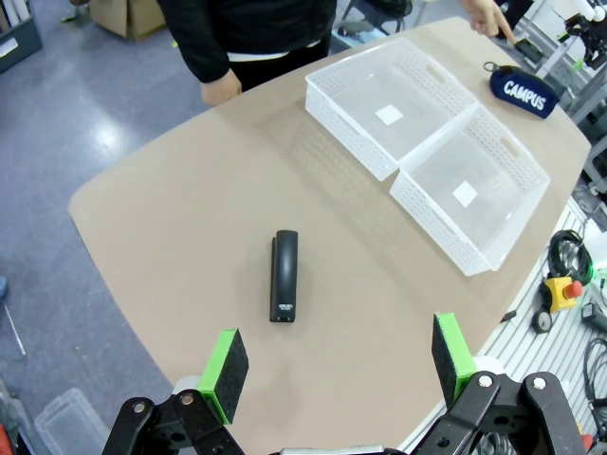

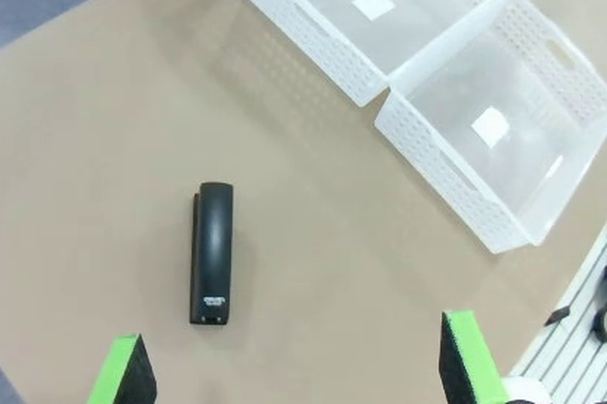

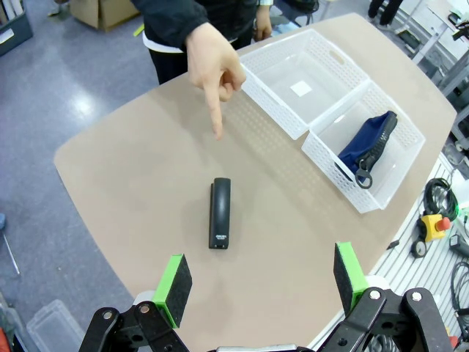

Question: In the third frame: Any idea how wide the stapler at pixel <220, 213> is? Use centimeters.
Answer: 3.3 centimetres

